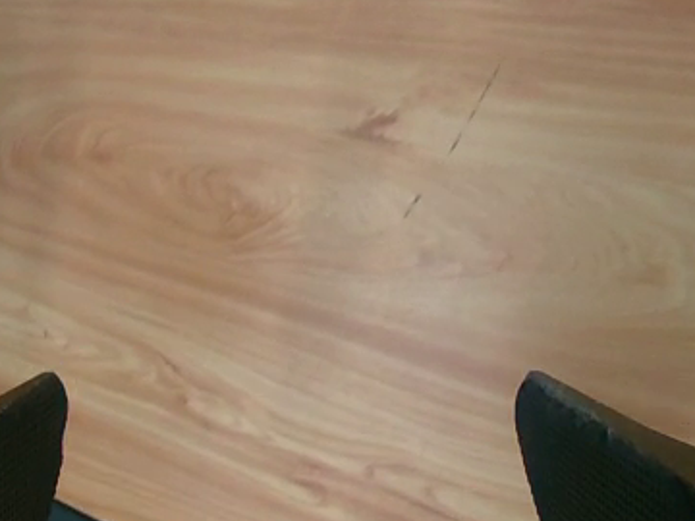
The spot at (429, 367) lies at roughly 0.277 meters from the camera.
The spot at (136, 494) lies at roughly 0.337 meters from the camera.
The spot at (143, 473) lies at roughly 0.335 meters from the camera.
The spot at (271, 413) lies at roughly 0.306 meters from the camera.
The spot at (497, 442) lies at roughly 0.267 meters from the camera.
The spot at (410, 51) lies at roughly 0.278 meters from the camera.
